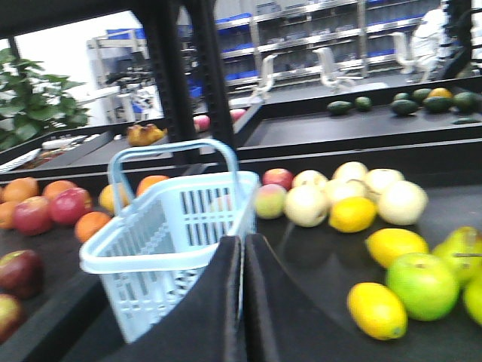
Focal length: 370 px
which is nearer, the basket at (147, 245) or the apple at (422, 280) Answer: the apple
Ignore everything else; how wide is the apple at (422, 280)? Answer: 6.8cm
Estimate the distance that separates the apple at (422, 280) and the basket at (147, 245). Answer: 40.1cm
